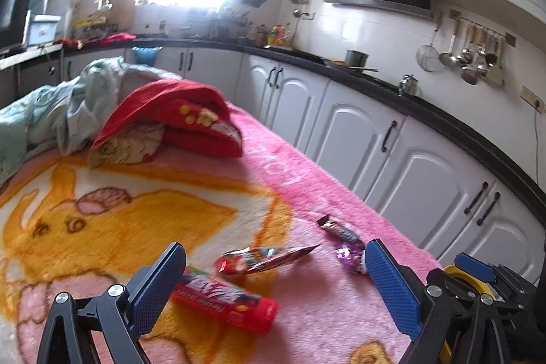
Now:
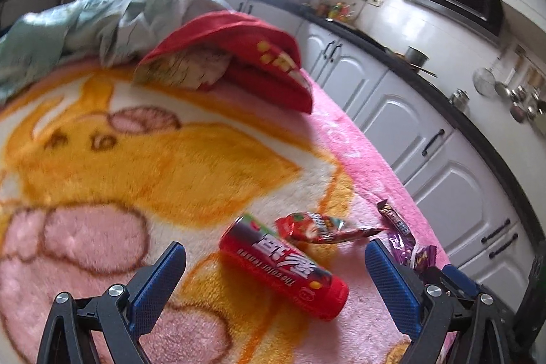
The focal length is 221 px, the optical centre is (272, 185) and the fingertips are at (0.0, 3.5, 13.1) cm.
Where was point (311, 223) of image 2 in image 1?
[240, 258]
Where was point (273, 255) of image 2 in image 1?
[202, 290]
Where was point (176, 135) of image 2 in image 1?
[128, 208]
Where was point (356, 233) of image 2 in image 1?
[286, 256]
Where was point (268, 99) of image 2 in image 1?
[203, 153]
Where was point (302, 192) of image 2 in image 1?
[238, 231]
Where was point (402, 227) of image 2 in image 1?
[348, 236]
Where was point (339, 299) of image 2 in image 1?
[266, 317]
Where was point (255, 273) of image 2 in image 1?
[194, 306]
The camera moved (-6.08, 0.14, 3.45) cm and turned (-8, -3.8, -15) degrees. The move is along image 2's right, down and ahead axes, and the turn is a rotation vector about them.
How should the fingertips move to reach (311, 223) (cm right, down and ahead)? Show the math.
Match in image 1: (240, 258)
Lens distortion: small
Without the rotation = (240, 258) rotated by (8, 3.8, 15) degrees = (242, 217)
Shift in x = 242 − 311 = -69 px
Pixels from centre = 242 − 272 = -30 px
Depth = (focal length × move right − pixels from centre × move ahead) / shift = (221 × (-6.08) − (-30) × 3.45) / (-69) = (-1343.68 − (-103.5)) / (-69) = -1240.18 / (-69) = 18.0 cm
Right of the camera = (x − centre x) × depth / focal length = (311 − 272) × 18.0 / 221 = 3.2 cm
Down from the camera = (y − centre y) × depth / focal length = (223 − 185) × 18.0 / 221 = 3.1 cm
Offset = (right, down, depth) − fingertips = (3.2, 3.1, 18.0) − (0.0, 3.5, 13.1) = (3.2, -0.4, 4.9) cm
Is that point where the fingertips would close? no
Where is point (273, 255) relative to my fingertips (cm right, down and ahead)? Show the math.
Match in image 1: (202, 290)
Lens distortion: too large to triangulate
Depth ≈ 13.1 cm
Right of the camera ≈ 0.0 cm
Down from the camera ≈ 4.3 cm
Offset = (right, down, depth) − fingertips = (0.0, 4.3, 13.1) − (0.0, 3.5, 13.1) = (0.0, 0.8, 0.0) cm
Is that point where the fingertips would close? yes
